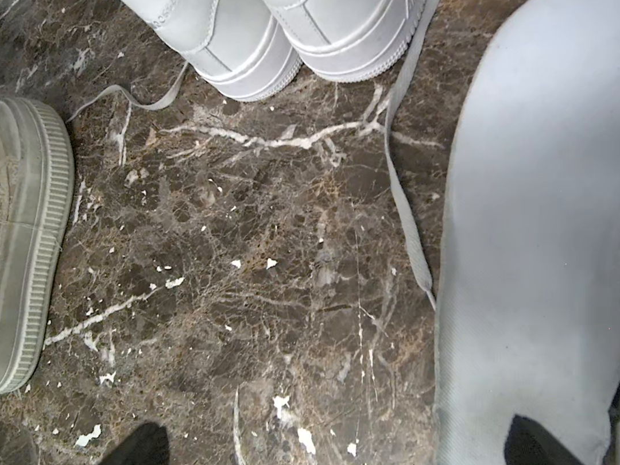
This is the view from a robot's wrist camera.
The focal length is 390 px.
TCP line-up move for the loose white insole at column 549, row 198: right by 9.8 centimeters, up by 1.8 centimeters
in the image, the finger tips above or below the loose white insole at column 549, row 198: below
